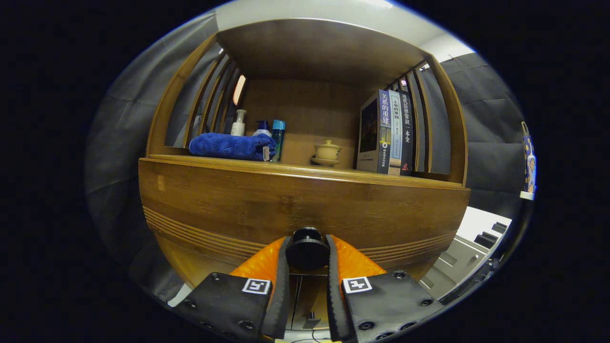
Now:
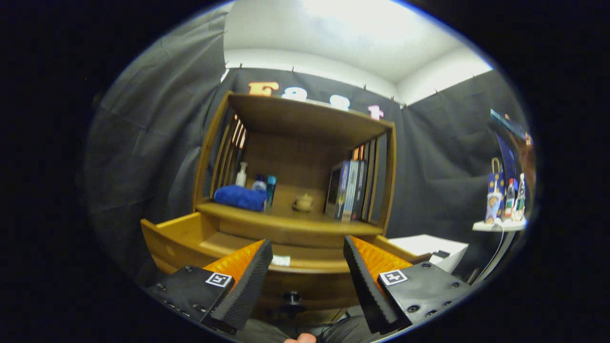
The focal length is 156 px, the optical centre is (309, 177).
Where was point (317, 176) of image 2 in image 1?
[341, 121]
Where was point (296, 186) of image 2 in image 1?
[313, 134]
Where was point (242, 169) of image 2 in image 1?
[239, 117]
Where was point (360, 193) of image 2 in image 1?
[409, 135]
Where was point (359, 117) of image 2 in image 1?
[388, 37]
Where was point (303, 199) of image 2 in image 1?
[325, 146]
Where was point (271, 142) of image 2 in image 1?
[277, 85]
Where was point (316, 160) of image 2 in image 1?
[338, 101]
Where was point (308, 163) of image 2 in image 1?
[327, 105]
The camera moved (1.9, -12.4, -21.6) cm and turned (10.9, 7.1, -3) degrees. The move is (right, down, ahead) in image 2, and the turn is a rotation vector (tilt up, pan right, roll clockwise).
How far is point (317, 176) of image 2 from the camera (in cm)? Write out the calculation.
In image 1: (341, 121)
Lens distortion: too large to triangulate
Depth by eye ≈ 82.1 cm
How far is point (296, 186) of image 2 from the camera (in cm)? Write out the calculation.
In image 1: (313, 134)
Lens distortion: too large to triangulate
Depth by eye ≈ 79.9 cm
